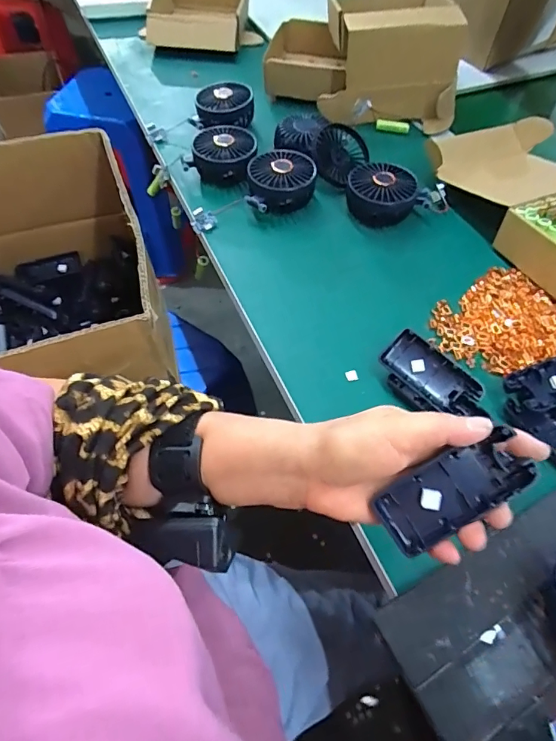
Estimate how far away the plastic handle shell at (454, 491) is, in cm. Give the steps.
Edges: (376, 519), (515, 433)
Physical span ~ 10.1 cm
Span in the image = sqrt((515 - 376)**2 + (519 - 433)**2) = 163 px
Focal length ~ 460 px
Distance = focal length * physical span / span in the image = 460 * 10.1 / 163 = 28.5 cm
